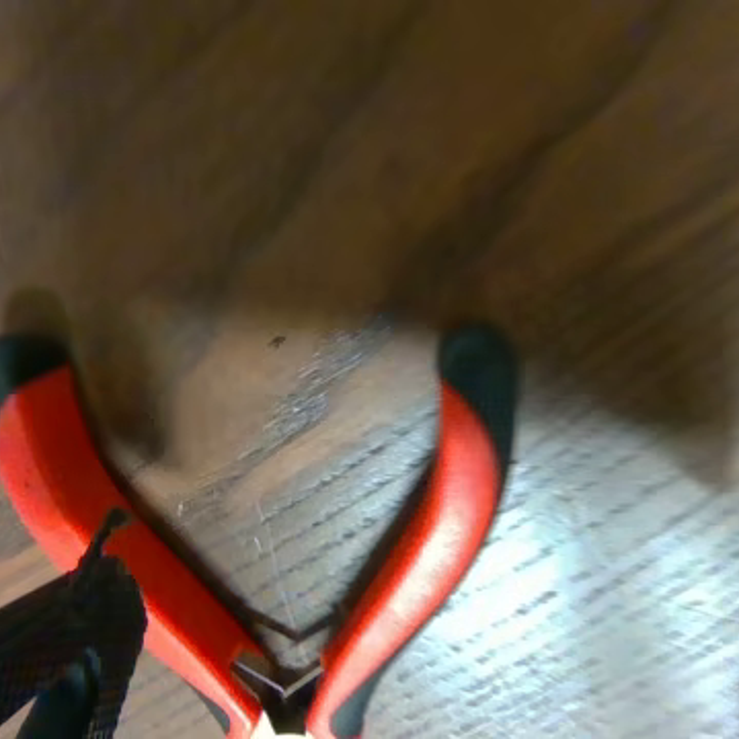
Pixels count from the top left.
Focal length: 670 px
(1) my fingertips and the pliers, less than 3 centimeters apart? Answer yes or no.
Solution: No.
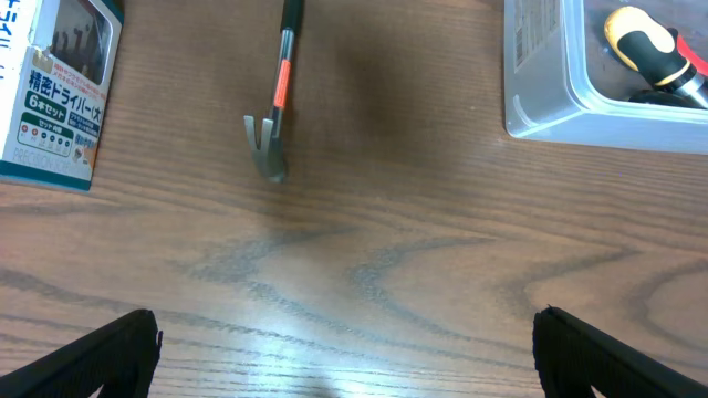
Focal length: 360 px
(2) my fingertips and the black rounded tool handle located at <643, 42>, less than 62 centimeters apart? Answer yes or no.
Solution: Yes.
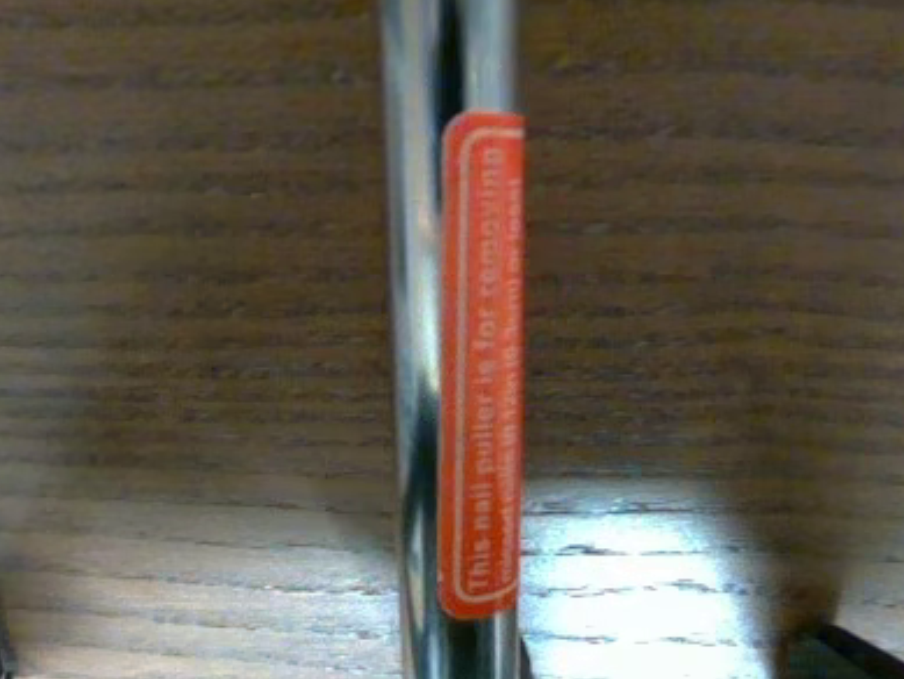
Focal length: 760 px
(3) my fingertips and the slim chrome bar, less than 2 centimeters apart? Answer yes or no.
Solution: No.
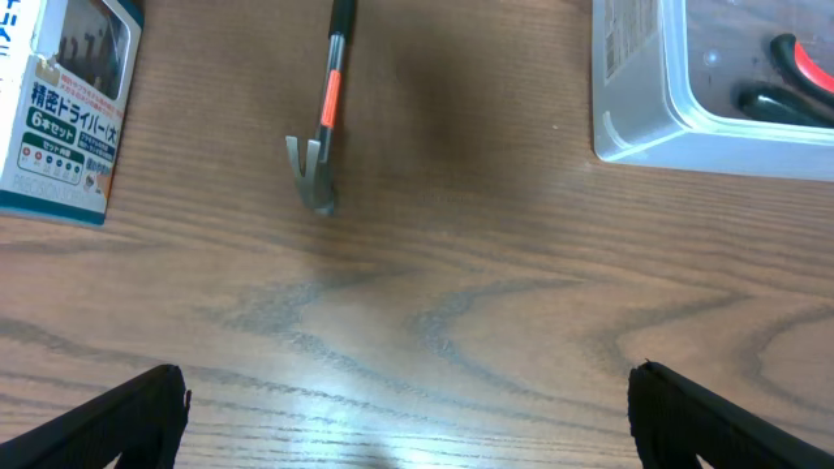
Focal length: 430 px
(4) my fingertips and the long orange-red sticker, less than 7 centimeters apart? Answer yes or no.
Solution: No.
